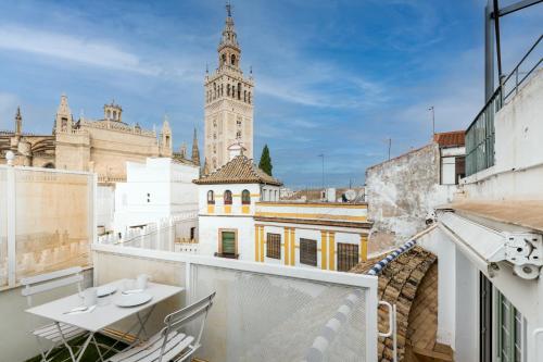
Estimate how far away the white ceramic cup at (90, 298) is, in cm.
340.0
